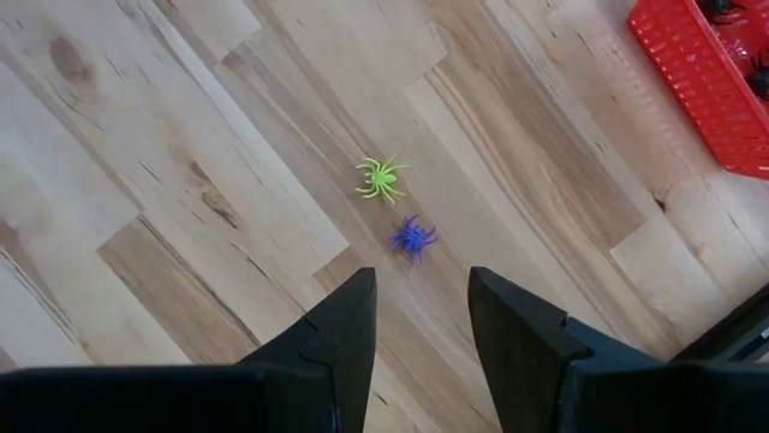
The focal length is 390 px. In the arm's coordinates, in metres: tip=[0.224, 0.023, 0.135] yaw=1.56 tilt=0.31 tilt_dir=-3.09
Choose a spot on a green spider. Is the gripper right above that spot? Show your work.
Green spider: pixel (380, 178)
Where the gripper would land: (411, 234)
Error right in the picture ≈ -0.020 m
Error up in the picture ≈ 0.036 m
Picture right, in the arm's axes = (cos(yaw), sin(yaw)) = (cos(1.56), sin(1.56)) = (0.011, 1.000)
Picture up, in the arm's axes = (-sin(yaw), cos(yaw)) = (-1.000, 0.011)
Move = error right × picture right + error up × picture up = -0.020 × (0.011, 1.000) + 0.036 × (-1.000, 0.011) = (-0.036, -0.020) m
Target = tip + move = (0.224, 0.023) + (-0.036, -0.020) = (0.188, 0.003) m
Length of the move = √((-0.036)² + (-0.020)²) = 0.041 m
Lined up (within 0.02 m)? 0.041 ≥ 0.02, so no
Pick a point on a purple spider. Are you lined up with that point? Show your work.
Purple spider: pixel (412, 236)
Where the gripper would land: (411, 234)
Error right in the picture ≈ 0.001 m
Error up in the picture ≈ -0.001 m
Picture right, in the arm's axes = (cos(yaw), sin(yaw)) = (cos(1.56), sin(1.56)) = (0.011, 1.000)
Picture up, in the arm's axes = (-sin(yaw), cos(yaw)) = (-1.000, 0.011)
Move = error right × picture right + error up × picture up = 0.001 × (0.011, 1.000) + (-0.001) × (-1.000, 0.011) = (0.001, 0.001) m
Target = tip + move = (0.224, 0.023) + (0.001, 0.001) = (0.225, 0.024) m
Length of the move = √(0.001² + 0.001²) = 0.001 m
Lined up (within 0.02 m)? 0.001 < 0.02, so yes
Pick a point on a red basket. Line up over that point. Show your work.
Red basket: pixel (698, 52)
Where the gripper would land: (411, 234)
Error right in the picture ≈ 0.159 m
Error up in the picture ≈ 0.105 m
Picture right, in the arm's axes = (cos(yaw), sin(yaw)) = (cos(1.56), sin(1.56)) = (0.011, 1.000)
Picture up, in the arm's axes = (-sin(yaw), cos(yaw)) = (-1.000, 0.011)
Move = error right × picture right + error up × picture up = 0.159 × (0.011, 1.000) + 0.105 × (-1.000, 0.011) = (-0.103, 0.160) m
Target = tip + move = (0.224, 0.023) + (-0.103, 0.160) = (0.121, 0.183) m
Length of the move = √((-0.103)² + 0.160²) = 0.190 m
Lined up before moving (within 0.02 m)? 0.190 ≥ 0.02, so no
